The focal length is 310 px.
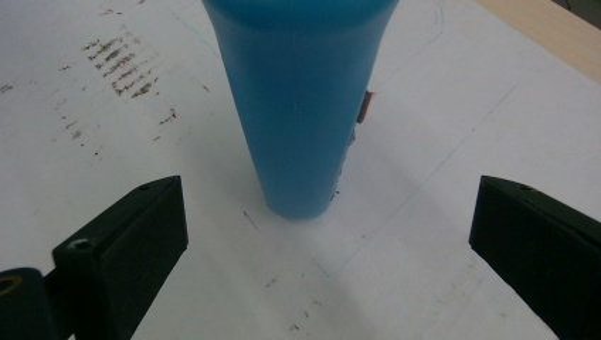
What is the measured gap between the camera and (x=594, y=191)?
20.3 cm

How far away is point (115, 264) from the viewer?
6.2 centimetres

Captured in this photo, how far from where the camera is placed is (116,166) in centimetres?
20.8

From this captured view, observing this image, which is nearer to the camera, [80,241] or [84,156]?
[80,241]

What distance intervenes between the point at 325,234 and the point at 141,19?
9.15 inches

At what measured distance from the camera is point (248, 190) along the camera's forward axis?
7.98 inches

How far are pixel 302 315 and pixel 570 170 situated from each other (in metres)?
0.20

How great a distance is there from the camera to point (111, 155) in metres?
0.21

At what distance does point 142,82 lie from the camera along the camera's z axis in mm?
233

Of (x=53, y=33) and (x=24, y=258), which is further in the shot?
(x=53, y=33)

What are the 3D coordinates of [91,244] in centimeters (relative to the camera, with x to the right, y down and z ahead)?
(-4.1, 1.5, 6.0)

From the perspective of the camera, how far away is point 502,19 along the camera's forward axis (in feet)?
0.94

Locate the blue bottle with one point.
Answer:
(301, 106)

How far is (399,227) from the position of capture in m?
0.19

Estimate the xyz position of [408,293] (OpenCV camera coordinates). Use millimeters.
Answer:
(64, 73, 179)

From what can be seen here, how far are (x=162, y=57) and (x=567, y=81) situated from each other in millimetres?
316

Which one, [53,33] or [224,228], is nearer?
[224,228]

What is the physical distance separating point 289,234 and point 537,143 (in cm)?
18.6
